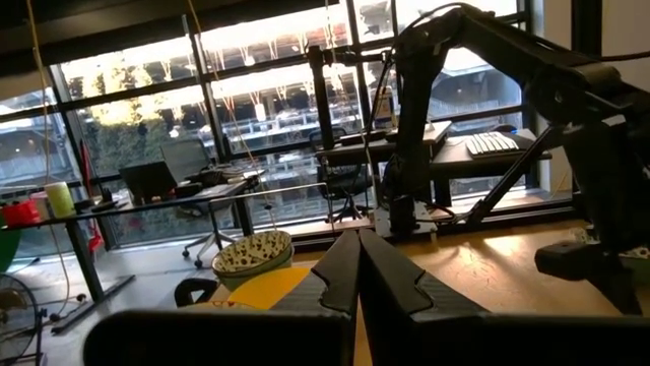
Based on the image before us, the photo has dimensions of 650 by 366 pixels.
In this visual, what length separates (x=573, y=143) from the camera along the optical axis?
35.7 cm

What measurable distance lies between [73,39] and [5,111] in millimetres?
1068

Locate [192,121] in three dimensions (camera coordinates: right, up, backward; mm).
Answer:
(-1377, 657, -3326)

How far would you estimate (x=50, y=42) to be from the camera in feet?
10.166

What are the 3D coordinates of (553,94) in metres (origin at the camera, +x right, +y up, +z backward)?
(0.250, 0.102, -0.361)

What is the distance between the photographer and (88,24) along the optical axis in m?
3.048

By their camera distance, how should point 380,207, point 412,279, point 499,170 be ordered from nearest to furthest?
point 412,279, point 380,207, point 499,170

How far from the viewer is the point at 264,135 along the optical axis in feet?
10.925

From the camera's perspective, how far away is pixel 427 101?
0.588 m

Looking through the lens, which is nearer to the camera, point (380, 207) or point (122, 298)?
point (380, 207)

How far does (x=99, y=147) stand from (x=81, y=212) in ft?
5.451

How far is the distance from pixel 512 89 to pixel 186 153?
3.189m

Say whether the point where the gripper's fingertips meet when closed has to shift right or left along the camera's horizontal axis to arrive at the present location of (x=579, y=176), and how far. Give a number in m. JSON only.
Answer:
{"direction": "right", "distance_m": 0.271}

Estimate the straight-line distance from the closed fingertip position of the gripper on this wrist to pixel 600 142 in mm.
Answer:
357

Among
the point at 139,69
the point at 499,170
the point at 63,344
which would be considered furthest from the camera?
the point at 139,69

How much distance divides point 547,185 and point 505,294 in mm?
3190

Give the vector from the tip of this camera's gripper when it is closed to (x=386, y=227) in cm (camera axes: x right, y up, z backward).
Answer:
(12.1, -7.3, -62.6)

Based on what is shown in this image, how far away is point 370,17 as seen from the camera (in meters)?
3.122

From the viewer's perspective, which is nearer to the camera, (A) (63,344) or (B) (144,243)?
(A) (63,344)

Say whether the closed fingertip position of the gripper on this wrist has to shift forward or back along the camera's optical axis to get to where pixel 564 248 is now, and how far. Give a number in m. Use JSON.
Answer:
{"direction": "forward", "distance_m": 0.235}

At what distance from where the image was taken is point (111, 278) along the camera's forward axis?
2929mm

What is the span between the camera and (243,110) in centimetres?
329.1

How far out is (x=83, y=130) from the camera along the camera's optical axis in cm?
338.1

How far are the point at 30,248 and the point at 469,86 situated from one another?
470.1cm

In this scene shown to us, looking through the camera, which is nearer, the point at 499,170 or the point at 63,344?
the point at 499,170

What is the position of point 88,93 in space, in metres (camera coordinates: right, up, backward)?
(-2.437, 0.949, -3.309)

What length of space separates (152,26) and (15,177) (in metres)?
2.206
